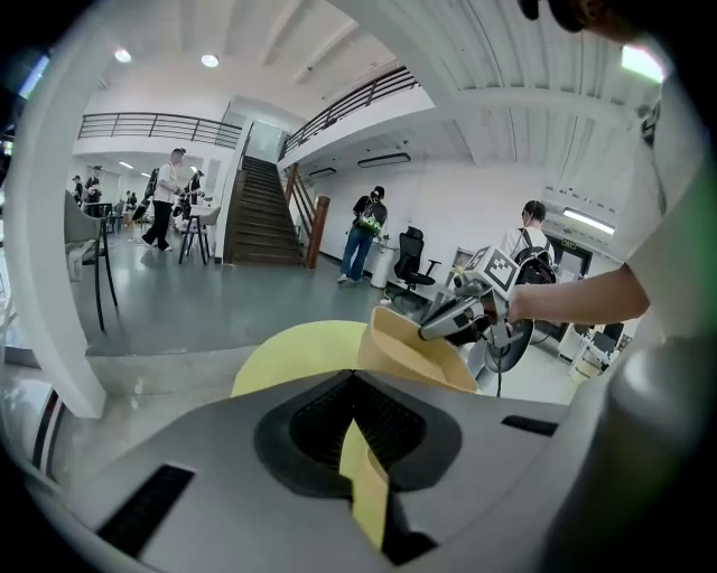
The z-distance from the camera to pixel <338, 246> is 420 centimeters.
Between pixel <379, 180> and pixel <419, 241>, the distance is 171 centimeters.
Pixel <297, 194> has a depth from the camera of 373 centimeters.
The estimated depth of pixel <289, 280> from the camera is 209 centimeters.
